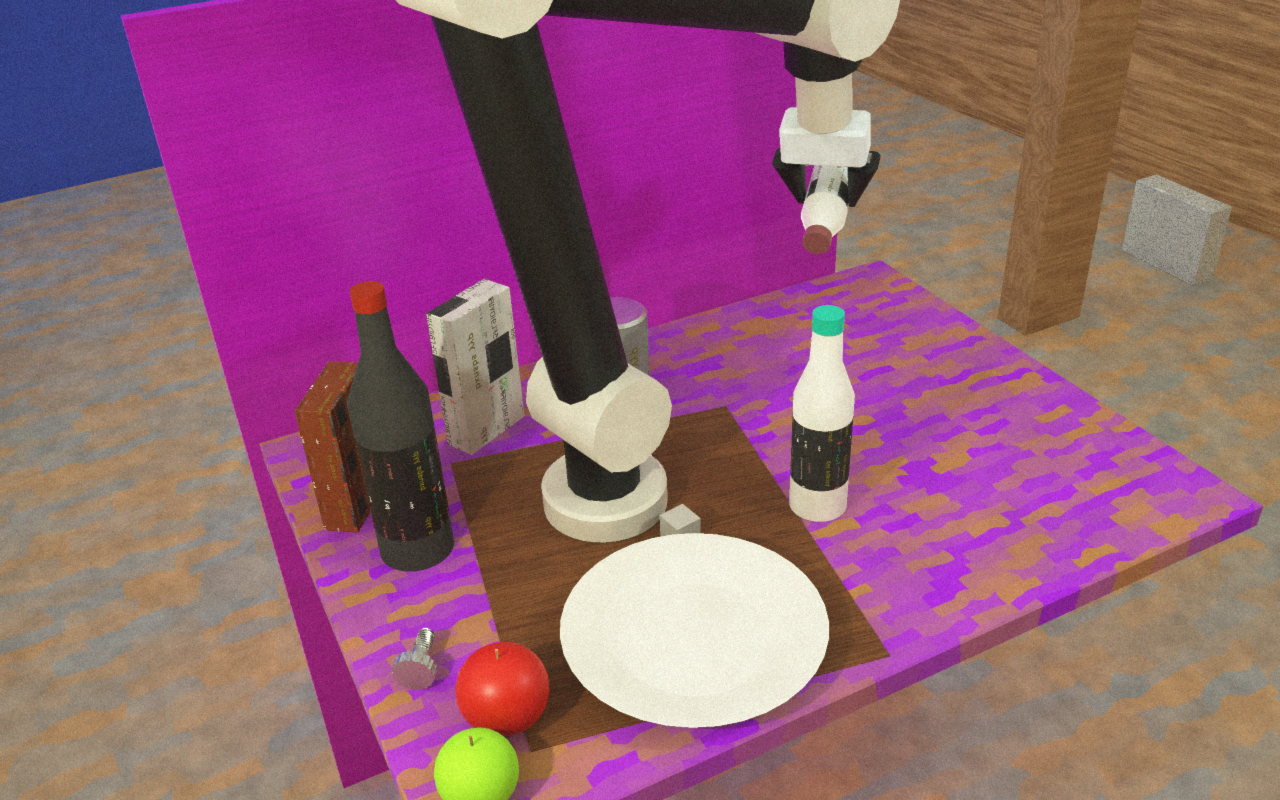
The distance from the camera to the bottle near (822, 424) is 113.1cm.
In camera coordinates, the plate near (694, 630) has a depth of 107.3cm.
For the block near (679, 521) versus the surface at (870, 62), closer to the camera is the block near (679, 521).
